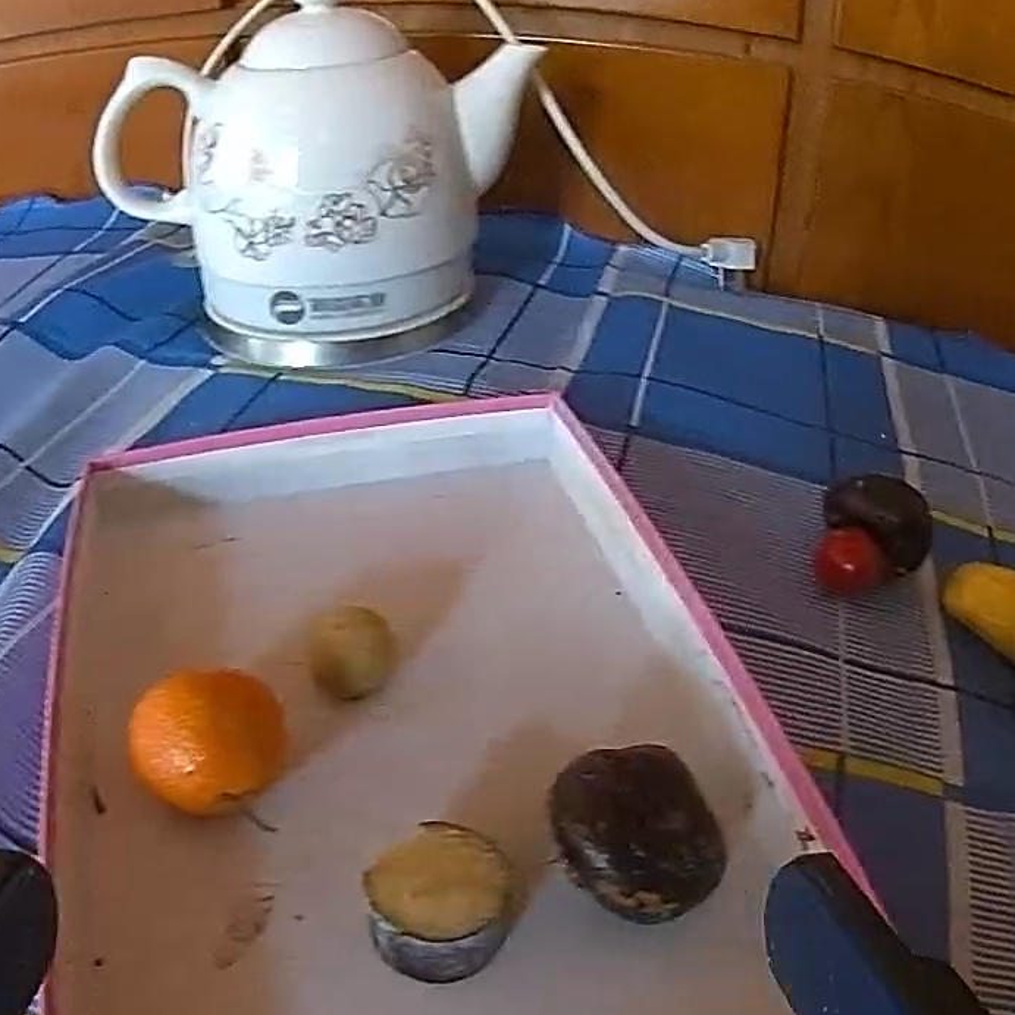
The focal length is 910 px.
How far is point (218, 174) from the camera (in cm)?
39.6
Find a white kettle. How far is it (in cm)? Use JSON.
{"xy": [338, 166], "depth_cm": 37.9}
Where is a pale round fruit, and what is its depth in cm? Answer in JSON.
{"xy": [354, 651], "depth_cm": 26.1}
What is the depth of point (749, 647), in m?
0.290
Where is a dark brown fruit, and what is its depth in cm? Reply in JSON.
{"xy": [632, 823], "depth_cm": 20.2}
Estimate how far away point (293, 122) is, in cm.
37.2
